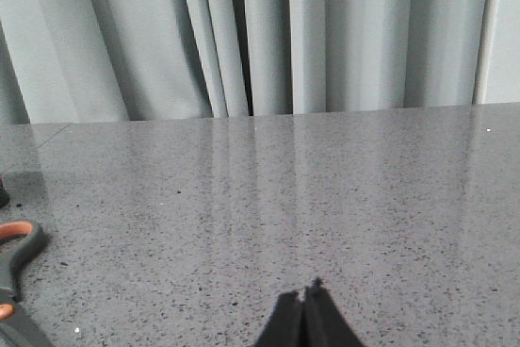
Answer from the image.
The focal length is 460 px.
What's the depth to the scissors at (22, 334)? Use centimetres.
24.0

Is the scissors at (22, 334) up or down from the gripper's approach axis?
down

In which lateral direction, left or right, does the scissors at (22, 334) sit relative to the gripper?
left

